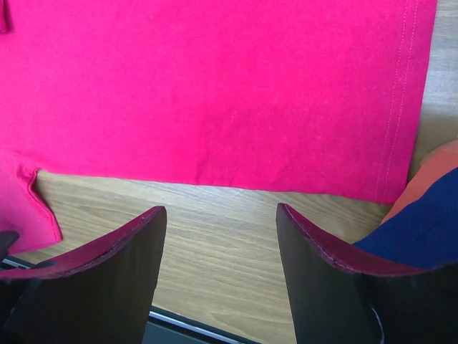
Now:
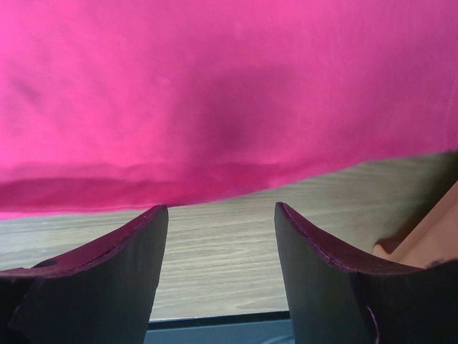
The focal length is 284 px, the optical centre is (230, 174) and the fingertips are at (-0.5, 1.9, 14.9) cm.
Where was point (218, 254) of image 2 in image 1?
[220, 245]
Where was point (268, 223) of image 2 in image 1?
[261, 228]
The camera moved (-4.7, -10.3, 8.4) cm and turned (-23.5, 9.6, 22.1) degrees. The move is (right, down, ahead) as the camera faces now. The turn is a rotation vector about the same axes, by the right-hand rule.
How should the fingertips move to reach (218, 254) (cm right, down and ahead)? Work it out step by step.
In image 1: (220, 245)
Lens distortion: small
With the camera's turn undone = (220, 245) rotated by (23.5, -9.6, -22.1) degrees = (178, 137)
Parallax in y = 137 - 254 = -117 px
Pixels from centre = 137 - 174 = -37 px
Depth = (focal length * move down - pixels from centre * move ahead) / parallax = (284 * (-10.3) - (-37) * 8.4) / (-117) = (-2925.2 - (-310.8)) / (-117) = -2614.4 / (-117) = 22.3 cm
Right of the camera = (x - centre x) * depth / focal length = (218 - 230) * 22.3 / 284 = -0.9 cm
Down from the camera = (y - centre y) * depth / focal length = (254 - 174) * 22.3 / 284 = 6.3 cm
Offset = (right, down, depth) - fingertips = (-0.9, 6.3, 22.3) - (-0.5, 1.9, 14.9) = (-0.4, 4.4, 7.4) cm
Would the fingertips close on that exact spot? no
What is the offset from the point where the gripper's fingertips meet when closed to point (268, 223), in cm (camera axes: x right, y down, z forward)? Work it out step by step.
In image 1: (261, 228)
Lens distortion: small
With the camera's turn undone = (261, 228) rotated by (23.5, -9.6, -22.1) degrees = (209, 106)
Parallax in y = 106 - 223 = -117 px
Pixels from centre = 106 - 174 = -68 px
Depth = (focal length * move down - pixels from centre * move ahead) / parallax = (284 * (-10.3) - (-68) * 8.4) / (-117) = (-2925.2 - (-571.2)) / (-117) = -2354 / (-117) = 20.1 cm
Right of the camera = (x - centre x) * depth / focal length = (268 - 230) * 20.1 / 284 = 2.7 cm
Down from the camera = (y - centre y) * depth / focal length = (223 - 174) * 20.1 / 284 = 3.5 cm
Offset = (right, down, depth) - fingertips = (2.7, 3.5, 20.1) - (-0.5, 1.9, 14.9) = (3.2, 1.6, 5.2) cm
Would the fingertips close on that exact spot? no
